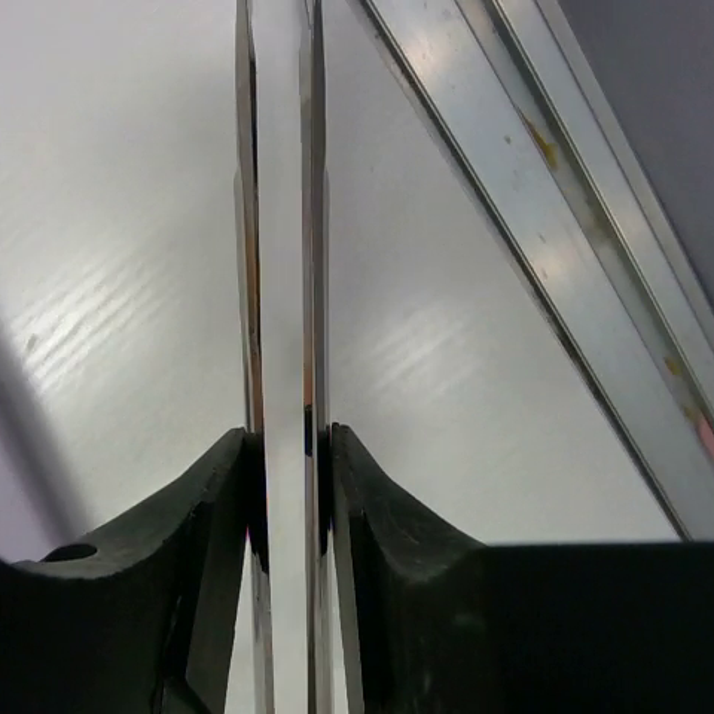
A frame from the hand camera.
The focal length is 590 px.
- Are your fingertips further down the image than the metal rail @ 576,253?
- yes
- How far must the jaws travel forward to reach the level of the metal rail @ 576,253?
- about 2.4 in
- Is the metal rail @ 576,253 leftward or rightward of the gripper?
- right
